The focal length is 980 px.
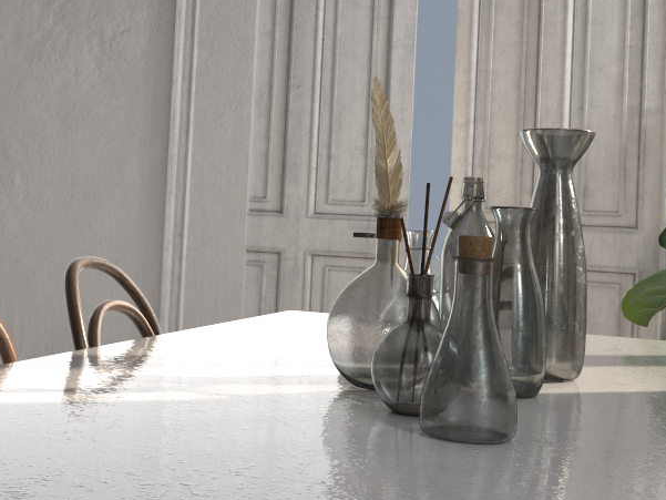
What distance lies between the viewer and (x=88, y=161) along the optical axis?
4997 mm

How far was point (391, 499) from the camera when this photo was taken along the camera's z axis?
793 millimetres

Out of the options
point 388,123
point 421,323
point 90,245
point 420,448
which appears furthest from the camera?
point 90,245

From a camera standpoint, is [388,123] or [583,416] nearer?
[583,416]

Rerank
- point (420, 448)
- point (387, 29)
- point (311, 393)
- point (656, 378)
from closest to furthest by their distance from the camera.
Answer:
1. point (420, 448)
2. point (311, 393)
3. point (656, 378)
4. point (387, 29)

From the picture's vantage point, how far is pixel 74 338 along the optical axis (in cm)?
164

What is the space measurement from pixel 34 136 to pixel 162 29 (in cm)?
91

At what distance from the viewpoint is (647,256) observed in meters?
4.30

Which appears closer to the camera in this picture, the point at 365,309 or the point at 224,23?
the point at 365,309

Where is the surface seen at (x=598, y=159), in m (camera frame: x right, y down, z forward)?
(1.17, -0.41, 4.46)

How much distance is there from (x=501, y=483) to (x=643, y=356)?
1193 millimetres

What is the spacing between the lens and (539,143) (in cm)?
154

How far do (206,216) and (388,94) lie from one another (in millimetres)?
1068

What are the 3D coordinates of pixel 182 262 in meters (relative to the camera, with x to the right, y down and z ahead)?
(-0.75, 0.06, 4.83)

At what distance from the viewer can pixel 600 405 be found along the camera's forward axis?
134 cm

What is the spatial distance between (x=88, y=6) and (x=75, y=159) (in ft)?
2.64

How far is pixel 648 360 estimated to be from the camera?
1902mm

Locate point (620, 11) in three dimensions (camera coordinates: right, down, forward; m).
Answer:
(1.26, -1.05, 4.40)

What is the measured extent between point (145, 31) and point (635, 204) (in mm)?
2491

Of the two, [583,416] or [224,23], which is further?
[224,23]

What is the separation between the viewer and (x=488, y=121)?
4798mm

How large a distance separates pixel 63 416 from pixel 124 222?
3999mm

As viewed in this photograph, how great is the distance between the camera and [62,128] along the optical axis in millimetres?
5039
